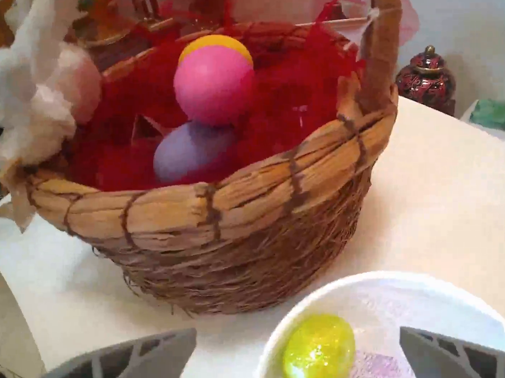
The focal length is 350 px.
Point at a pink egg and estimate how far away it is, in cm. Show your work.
Location: (213, 81)
Edge pixels: (209, 125), (217, 45)
Span in the image = √((217 - 209)² + (125 - 45)²) = 80 px
Real span ≈ 3.9 cm
Distance = focal length × real span / span in the image = 350 × 3.9 / 80 = 17.1 cm
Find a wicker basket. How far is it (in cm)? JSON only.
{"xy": [238, 243], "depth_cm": 17.5}
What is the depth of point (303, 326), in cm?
18.2
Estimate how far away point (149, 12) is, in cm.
96.3
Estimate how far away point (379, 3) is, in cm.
14.0
